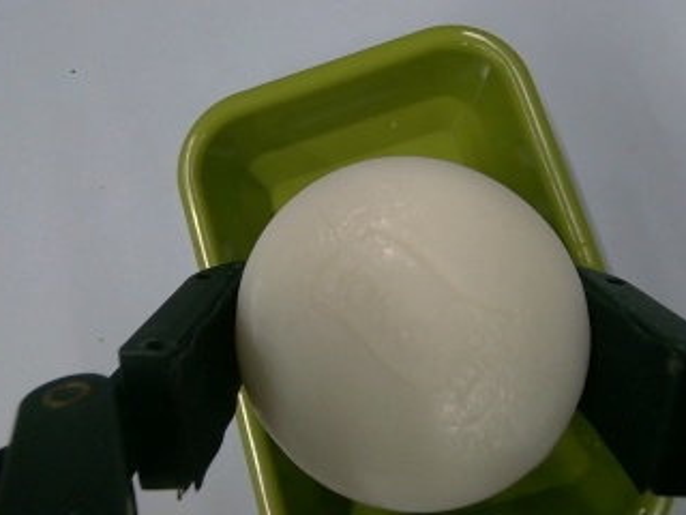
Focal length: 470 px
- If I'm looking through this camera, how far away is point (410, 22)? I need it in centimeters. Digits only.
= 15.5
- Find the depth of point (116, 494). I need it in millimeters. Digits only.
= 49
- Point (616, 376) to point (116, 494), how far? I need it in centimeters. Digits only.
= 7.4
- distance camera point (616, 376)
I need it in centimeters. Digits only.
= 7.6
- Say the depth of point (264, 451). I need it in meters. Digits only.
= 0.108
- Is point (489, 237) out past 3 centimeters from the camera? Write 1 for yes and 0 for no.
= 1
